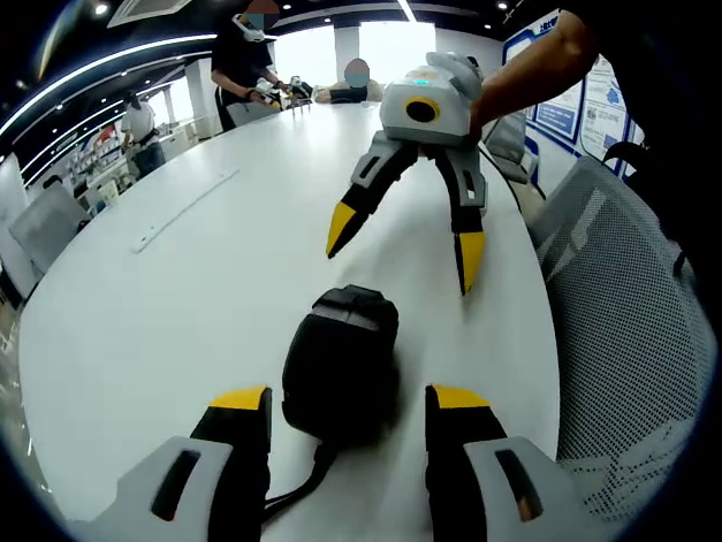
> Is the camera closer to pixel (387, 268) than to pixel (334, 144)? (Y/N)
Y
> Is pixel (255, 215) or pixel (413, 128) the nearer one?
pixel (413, 128)
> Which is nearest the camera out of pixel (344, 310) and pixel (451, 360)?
pixel (344, 310)
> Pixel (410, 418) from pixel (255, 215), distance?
12.9 in
